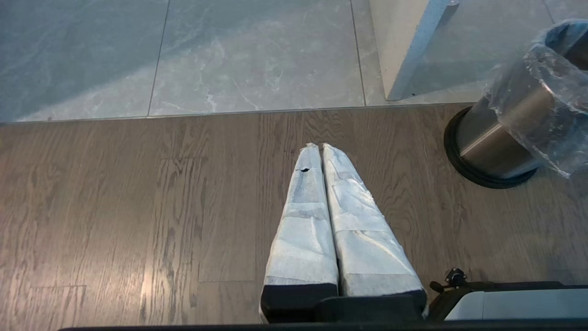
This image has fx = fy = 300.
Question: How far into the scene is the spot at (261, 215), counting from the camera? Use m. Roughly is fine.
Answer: Approx. 0.74 metres

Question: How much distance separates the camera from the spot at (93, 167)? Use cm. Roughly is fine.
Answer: Approx. 80 centimetres

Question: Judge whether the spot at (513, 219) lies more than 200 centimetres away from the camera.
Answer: Nope

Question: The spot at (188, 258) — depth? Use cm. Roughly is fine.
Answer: Approx. 71 centimetres

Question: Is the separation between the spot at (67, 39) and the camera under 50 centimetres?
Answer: Nope

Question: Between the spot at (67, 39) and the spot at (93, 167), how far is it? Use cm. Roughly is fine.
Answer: Approx. 50 centimetres

